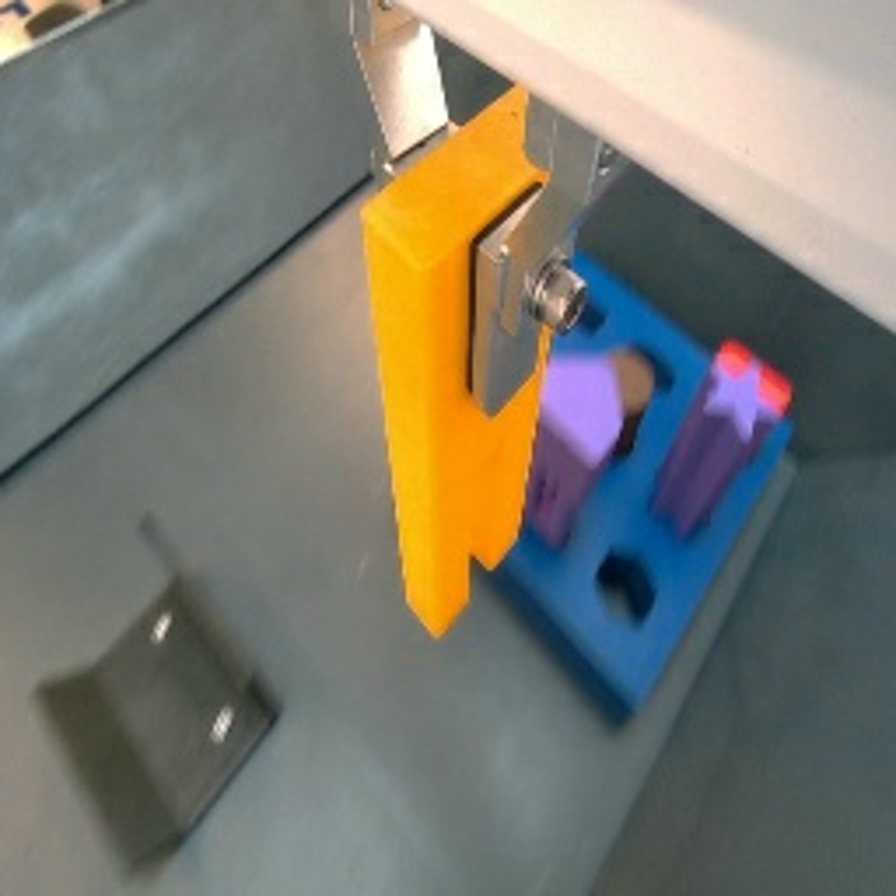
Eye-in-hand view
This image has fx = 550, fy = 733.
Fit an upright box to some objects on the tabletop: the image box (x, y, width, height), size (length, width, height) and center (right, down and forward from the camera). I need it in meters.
black metal bracket: [35, 578, 241, 290], [0.118, 0.106, 0.063], [-0.195, 0.125, 0.359] m

